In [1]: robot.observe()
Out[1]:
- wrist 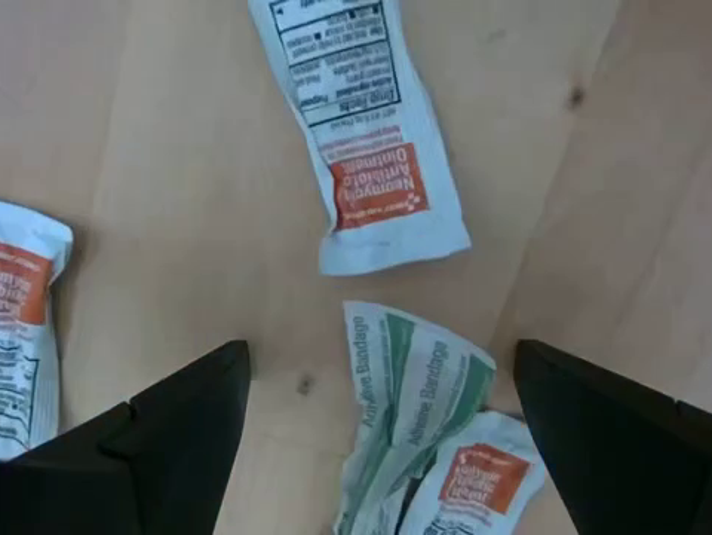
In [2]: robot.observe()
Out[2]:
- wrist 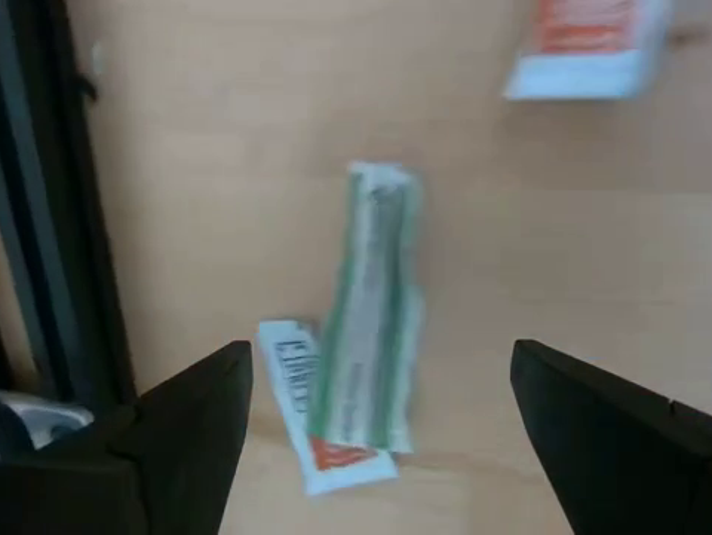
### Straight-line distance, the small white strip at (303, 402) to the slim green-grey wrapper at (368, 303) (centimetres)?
4.2

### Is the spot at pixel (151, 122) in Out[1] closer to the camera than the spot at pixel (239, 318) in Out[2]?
yes

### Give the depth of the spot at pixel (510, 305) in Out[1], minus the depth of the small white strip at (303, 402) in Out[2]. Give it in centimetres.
-5.3

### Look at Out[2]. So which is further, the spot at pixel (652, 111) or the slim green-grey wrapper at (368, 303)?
slim green-grey wrapper at (368, 303)

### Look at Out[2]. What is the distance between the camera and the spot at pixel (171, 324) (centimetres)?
17.0

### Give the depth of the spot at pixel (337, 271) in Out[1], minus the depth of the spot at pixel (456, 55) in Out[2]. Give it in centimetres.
-2.3

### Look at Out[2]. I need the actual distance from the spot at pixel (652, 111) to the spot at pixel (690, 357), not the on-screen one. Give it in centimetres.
6.6

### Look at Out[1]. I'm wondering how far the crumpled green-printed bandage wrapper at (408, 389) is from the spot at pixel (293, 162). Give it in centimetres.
5.6

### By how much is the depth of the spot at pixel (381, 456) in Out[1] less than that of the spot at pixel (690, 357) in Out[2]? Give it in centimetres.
2.2

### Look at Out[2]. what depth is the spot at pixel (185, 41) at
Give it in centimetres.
13.5

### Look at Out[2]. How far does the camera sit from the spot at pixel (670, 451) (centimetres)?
6.3

